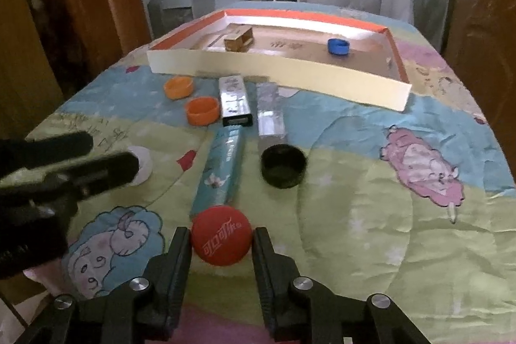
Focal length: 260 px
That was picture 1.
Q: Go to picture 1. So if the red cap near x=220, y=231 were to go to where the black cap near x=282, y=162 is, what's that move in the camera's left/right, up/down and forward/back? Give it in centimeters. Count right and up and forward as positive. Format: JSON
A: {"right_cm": 4.0, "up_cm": 3.3, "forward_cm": 5.1}
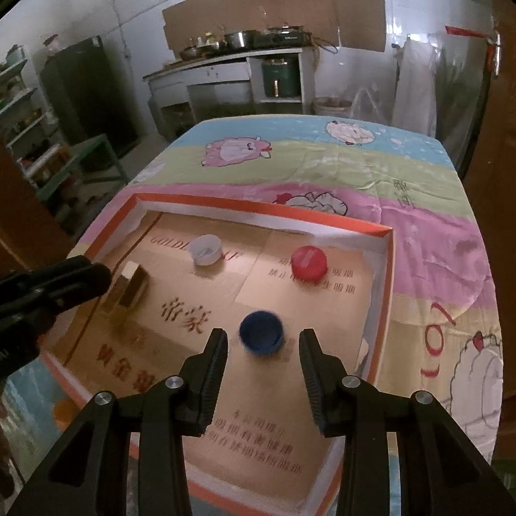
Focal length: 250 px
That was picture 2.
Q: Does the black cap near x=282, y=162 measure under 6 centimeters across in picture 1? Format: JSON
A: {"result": true}
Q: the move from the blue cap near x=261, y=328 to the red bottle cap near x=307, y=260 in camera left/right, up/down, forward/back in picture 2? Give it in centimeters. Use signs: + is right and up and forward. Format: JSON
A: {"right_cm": 3.7, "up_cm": 4.8, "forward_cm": 3.0}
